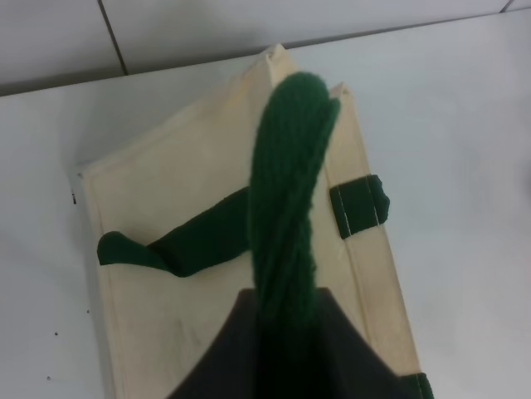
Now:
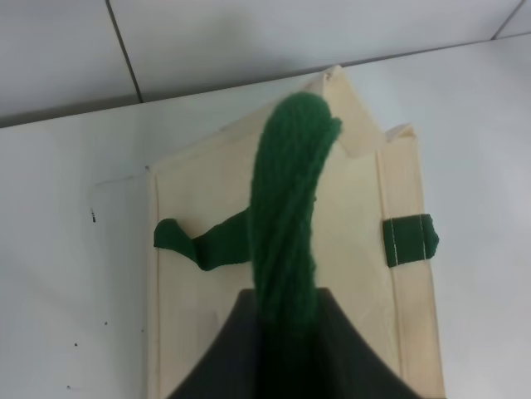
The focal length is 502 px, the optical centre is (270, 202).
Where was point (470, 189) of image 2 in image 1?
[470, 171]
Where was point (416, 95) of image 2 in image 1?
[417, 70]
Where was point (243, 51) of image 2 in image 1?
[233, 20]
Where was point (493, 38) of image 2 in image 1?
[499, 11]
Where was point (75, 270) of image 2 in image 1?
[52, 254]
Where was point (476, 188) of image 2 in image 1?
[477, 171]
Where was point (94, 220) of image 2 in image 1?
[72, 201]
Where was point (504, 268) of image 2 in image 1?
[504, 255]
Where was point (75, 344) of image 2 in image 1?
[52, 332]
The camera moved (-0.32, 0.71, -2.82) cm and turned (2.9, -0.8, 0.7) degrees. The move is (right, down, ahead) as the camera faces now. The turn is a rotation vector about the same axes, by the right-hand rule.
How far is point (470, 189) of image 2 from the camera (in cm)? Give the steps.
Same point in image 1: (470, 171)
Lens distortion: small
Corrected for the turn = (470, 171) rotated by (-2.9, 0.8, -0.7) degrees = (478, 194)
Parallax in x = 478 - 470 = 8 px, too small to triangulate
Depth by eye ≈ 53.1 cm
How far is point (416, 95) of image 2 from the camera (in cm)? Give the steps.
Same point in image 1: (417, 70)
Lens distortion: small
Corrected for the turn = (417, 70) rotated by (-2.9, 0.8, -0.7) degrees = (421, 95)
Parallax in x = 421 - 416 = 5 px, too small to triangulate
Depth by eye ≈ 55.6 cm
